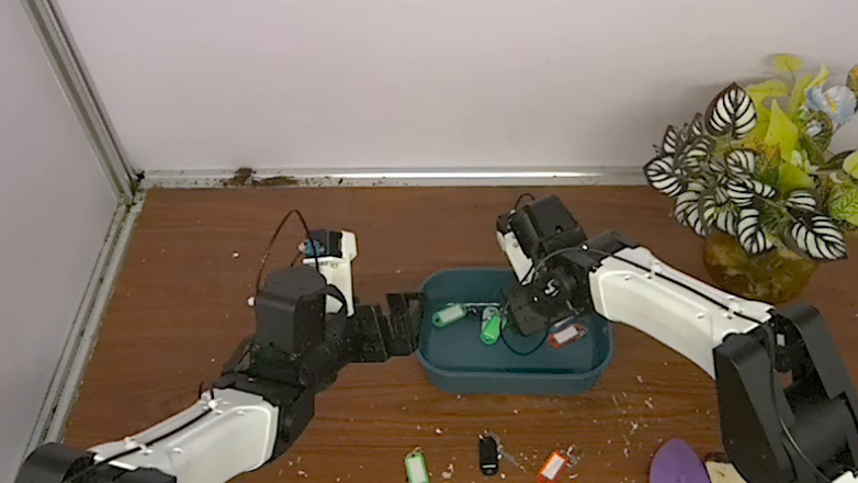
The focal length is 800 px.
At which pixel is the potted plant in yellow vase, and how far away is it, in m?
(760, 175), 0.905 m
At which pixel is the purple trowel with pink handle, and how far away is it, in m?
(682, 476), 0.906 m
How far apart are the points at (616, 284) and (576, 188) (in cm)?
53.2
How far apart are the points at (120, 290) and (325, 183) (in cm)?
35.0
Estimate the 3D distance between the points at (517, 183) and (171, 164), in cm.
56.1
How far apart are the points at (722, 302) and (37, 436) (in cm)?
86.9
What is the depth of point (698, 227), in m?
0.917
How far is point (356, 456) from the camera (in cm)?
95.4
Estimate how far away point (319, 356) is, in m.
0.776
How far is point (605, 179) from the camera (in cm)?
128.7
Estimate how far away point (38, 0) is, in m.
1.004
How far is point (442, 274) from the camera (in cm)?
103.4
